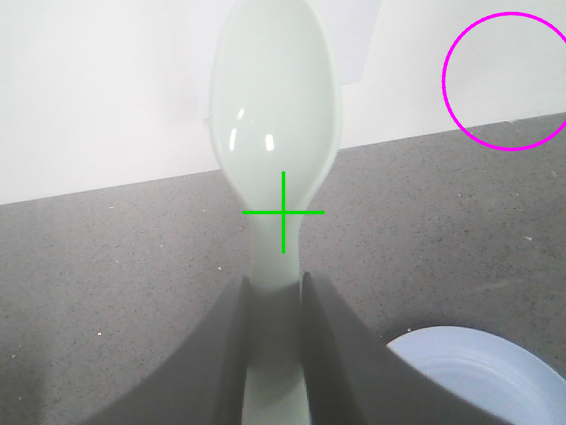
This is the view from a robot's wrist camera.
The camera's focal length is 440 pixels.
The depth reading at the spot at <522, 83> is 60.9cm.
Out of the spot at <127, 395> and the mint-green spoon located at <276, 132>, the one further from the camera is the mint-green spoon located at <276, 132>.
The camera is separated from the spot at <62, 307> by 48.4cm.
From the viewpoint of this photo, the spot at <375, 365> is 7.5cm away.
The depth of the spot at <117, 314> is 47.7cm.
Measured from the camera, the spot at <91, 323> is 47.0cm away.
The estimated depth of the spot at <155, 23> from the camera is 42.8cm.
